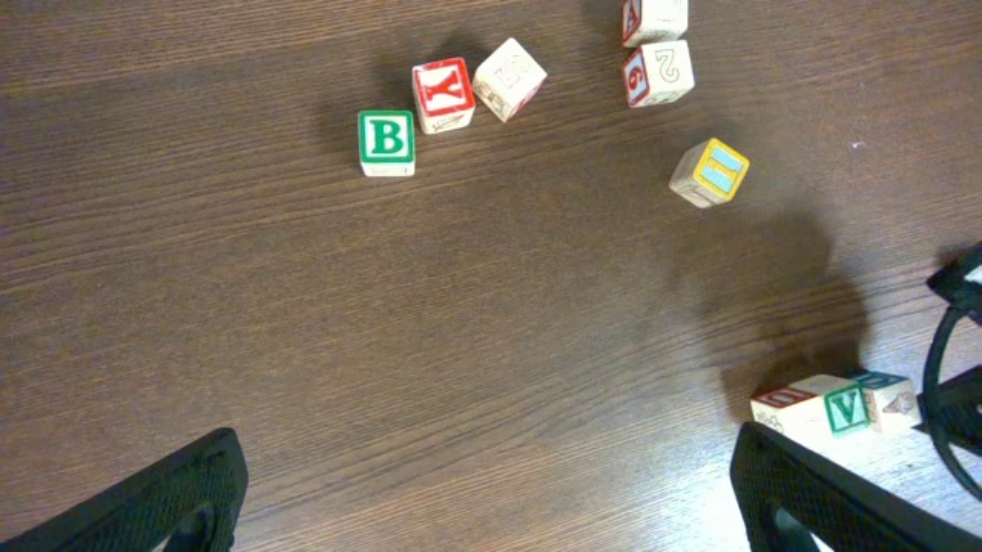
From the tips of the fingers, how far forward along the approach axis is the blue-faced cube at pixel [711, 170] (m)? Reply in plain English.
The fingertips would draw level with the blue-faced cube at pixel [711, 170] after a forward move of 0.230 meters.
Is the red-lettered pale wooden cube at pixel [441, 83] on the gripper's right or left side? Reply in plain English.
Measured against the claw, the red-lettered pale wooden cube at pixel [441, 83] lies left.
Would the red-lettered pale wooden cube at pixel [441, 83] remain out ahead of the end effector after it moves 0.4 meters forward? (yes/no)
no
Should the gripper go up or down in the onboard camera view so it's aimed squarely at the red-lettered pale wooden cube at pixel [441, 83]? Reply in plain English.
Aiming the end effector at the red-lettered pale wooden cube at pixel [441, 83] requires, in the camera image, a move up.
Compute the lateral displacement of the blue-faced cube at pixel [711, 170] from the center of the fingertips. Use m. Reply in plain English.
The horizontal offset in the image from the tool tip to the blue-faced cube at pixel [711, 170] is 0.133 meters to the right.
